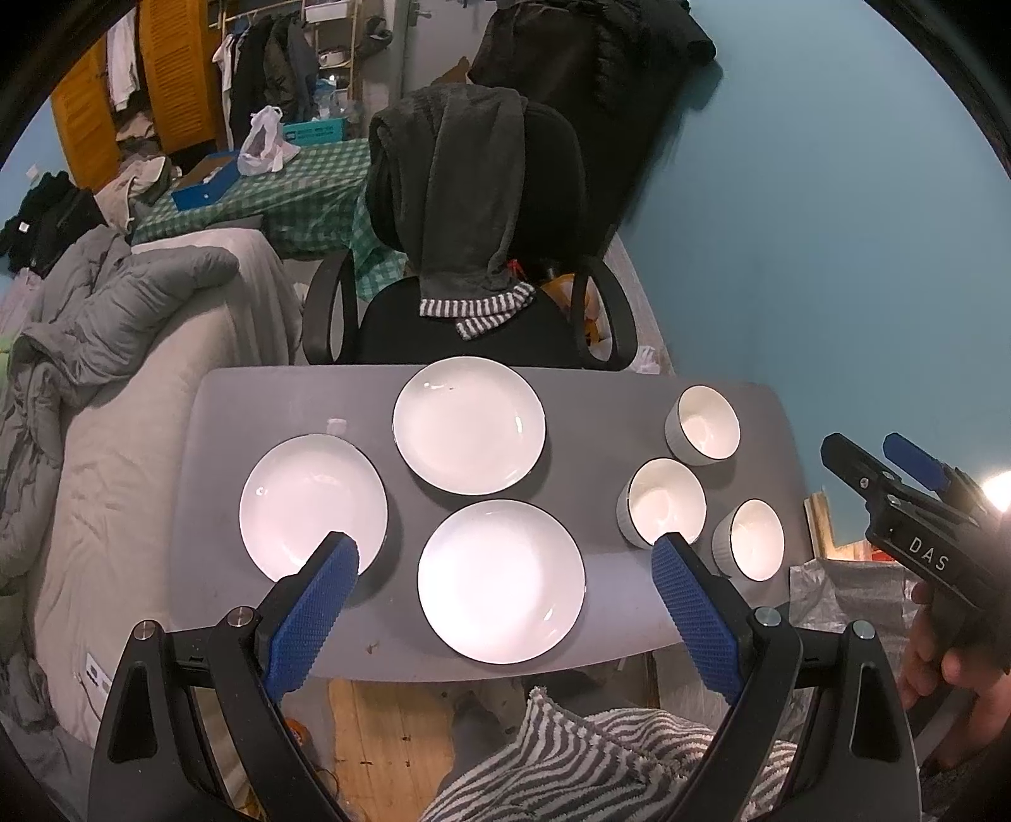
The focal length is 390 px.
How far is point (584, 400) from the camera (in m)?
0.48
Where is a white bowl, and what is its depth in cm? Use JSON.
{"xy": [468, 420], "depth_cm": 43.0}
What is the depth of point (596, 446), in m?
0.45
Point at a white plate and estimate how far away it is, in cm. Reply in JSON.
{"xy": [500, 572], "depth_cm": 37.0}
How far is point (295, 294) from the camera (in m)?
1.08
